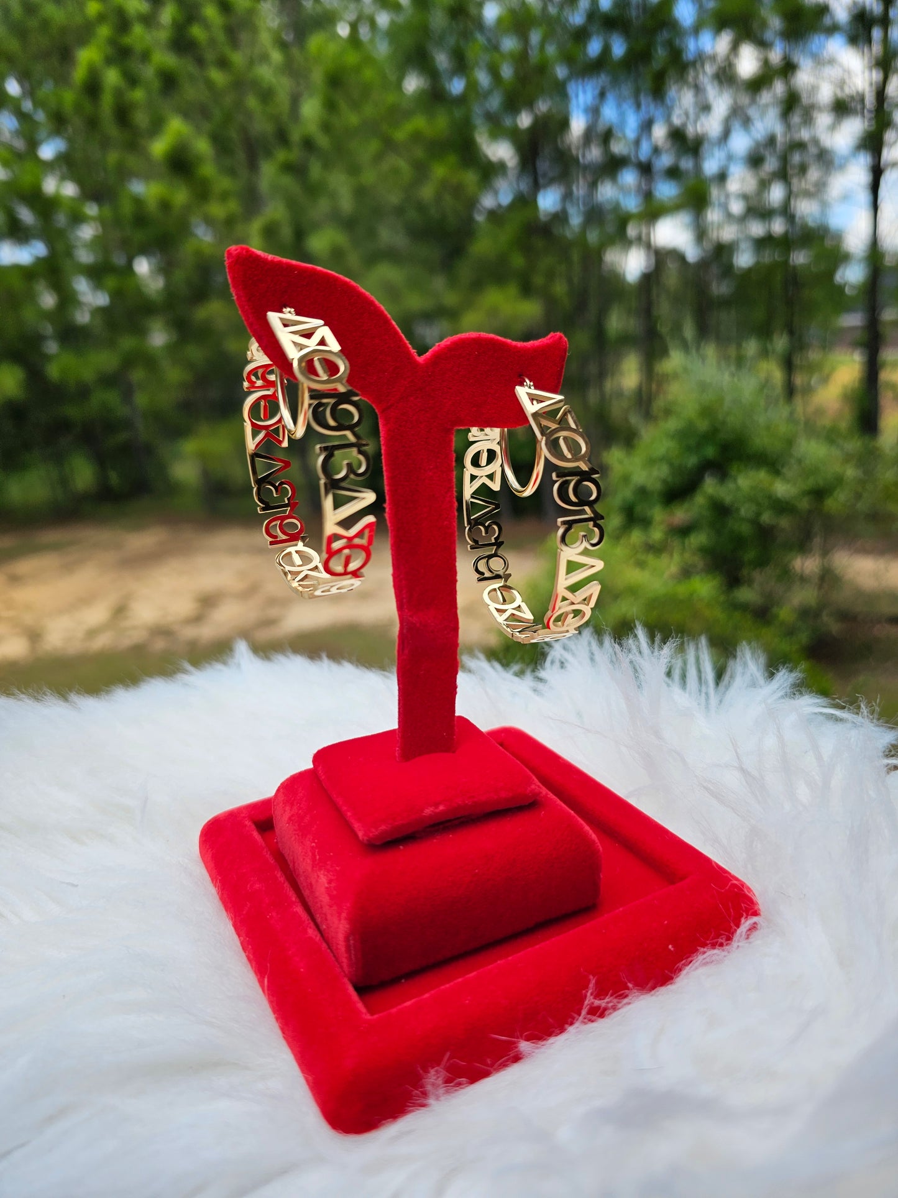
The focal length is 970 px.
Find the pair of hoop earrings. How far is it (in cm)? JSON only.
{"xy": [355, 498], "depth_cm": 15.9}
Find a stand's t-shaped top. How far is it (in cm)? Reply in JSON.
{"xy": [406, 454], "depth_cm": 16.8}
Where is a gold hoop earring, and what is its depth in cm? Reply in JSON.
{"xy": [329, 458], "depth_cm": 15.5}
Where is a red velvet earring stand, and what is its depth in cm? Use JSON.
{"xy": [440, 804], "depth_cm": 17.0}
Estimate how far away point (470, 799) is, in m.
0.17
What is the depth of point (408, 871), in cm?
16.2
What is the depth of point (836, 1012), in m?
0.15
